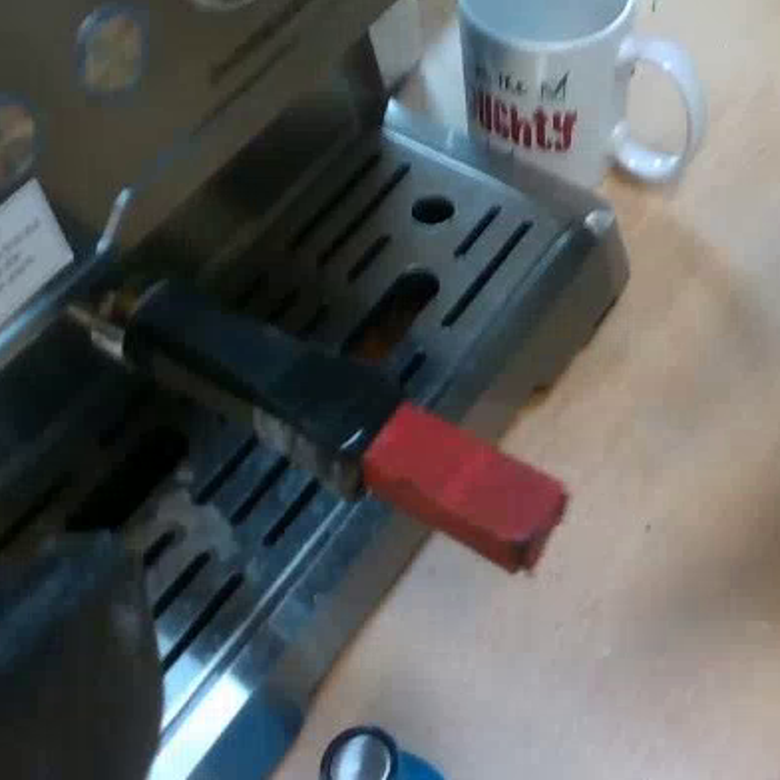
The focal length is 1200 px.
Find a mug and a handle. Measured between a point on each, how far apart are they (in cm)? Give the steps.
Mug: at (544, 54), depth ~ 52.2 cm
Handle: at (261, 373), depth ~ 29.3 cm
Offset in the image plane ~ 14.6 cm
Depth offset = 52.2 - 29.3 = 22.9 cm
Distance = sqrt(offset in the image plane**2 + depth offset**2) = sqrt(14.6**2 + 22.9**2) = 27.2 cm
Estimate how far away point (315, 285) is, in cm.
49.0
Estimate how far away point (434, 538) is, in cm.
48.3
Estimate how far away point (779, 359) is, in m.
0.54
